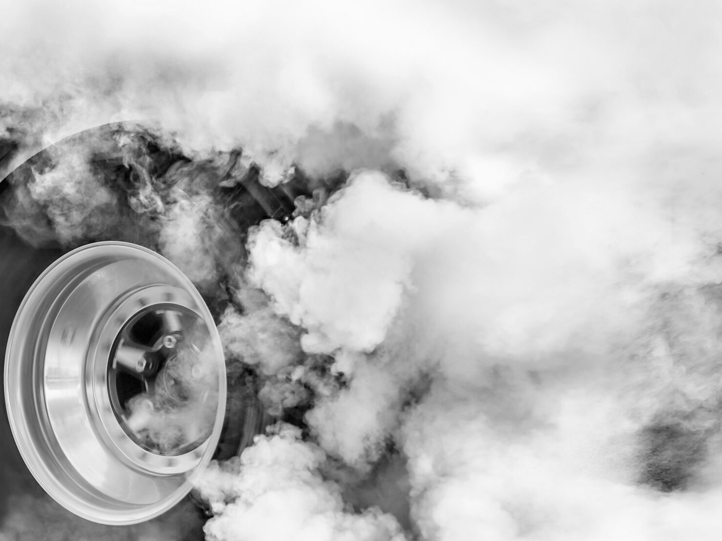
Please report the distance between the lens and the spot at (331,378).
Answer: ~1.167 metres.
How much distance separates the camera from the spot at (689,255)?
Answer: ~1.039 metres.
Find which of the spot at (110,493) and the spot at (533,433) lies farther from the camera.
Answer: The spot at (110,493).
